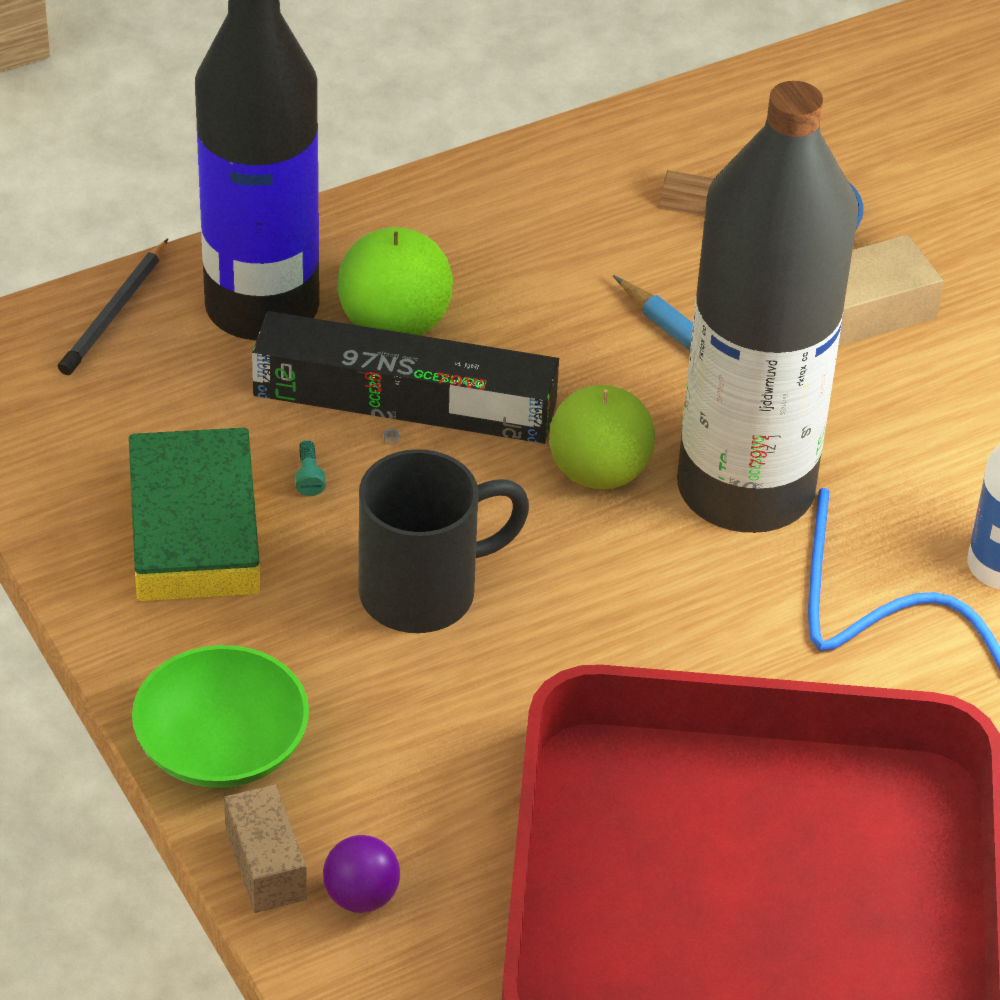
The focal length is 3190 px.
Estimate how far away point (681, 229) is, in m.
2.177
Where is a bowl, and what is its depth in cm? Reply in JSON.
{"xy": [220, 715], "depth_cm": 186.2}
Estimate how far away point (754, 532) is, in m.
1.983
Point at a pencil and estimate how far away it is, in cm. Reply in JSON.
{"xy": [110, 310], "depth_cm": 208.7}
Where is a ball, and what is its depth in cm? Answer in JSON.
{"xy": [361, 873], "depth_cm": 174.4}
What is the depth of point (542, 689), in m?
1.826
